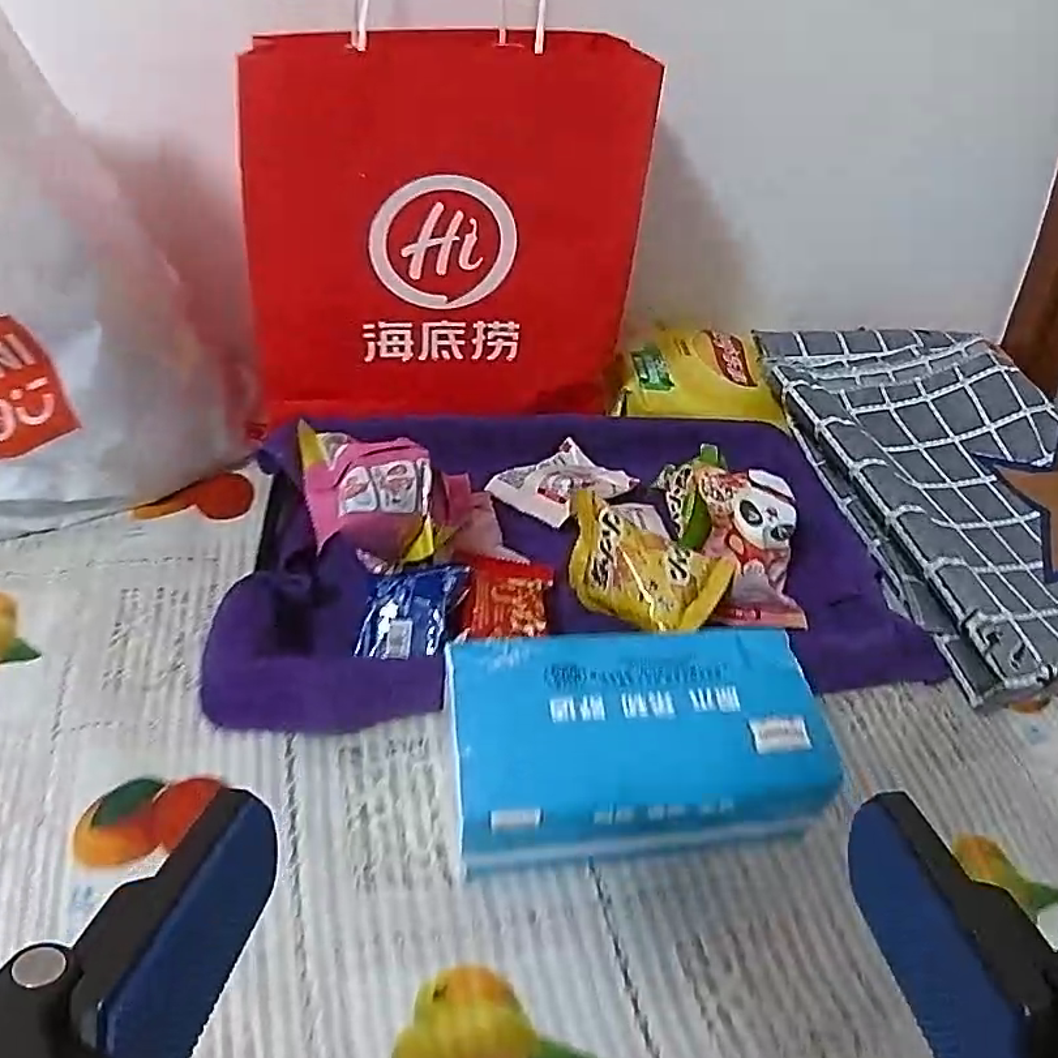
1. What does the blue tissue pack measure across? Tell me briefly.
About 91 mm.
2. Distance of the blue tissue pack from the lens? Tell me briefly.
It's 301 mm away.
